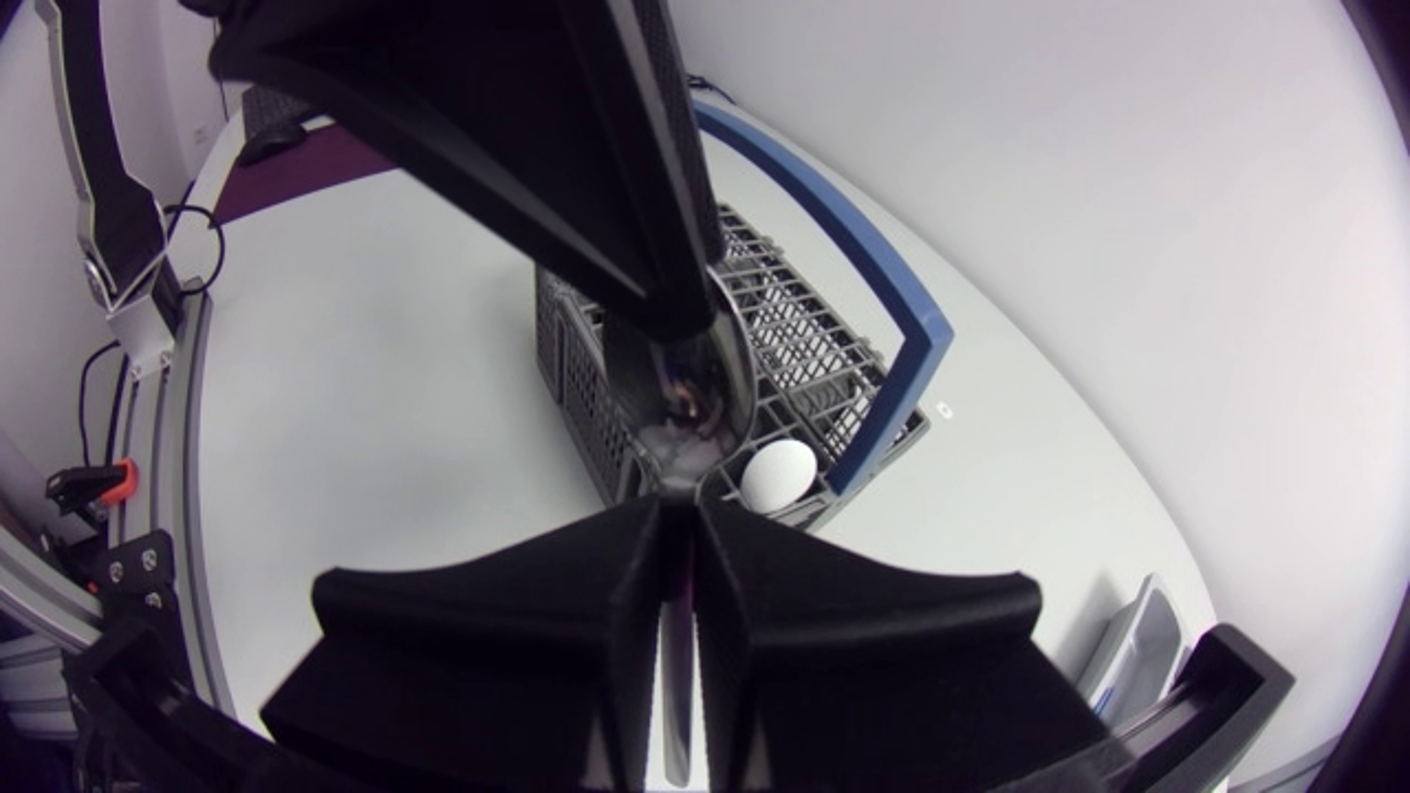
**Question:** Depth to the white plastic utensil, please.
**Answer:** Roughly 18.1 centimeters from the viewpoint.

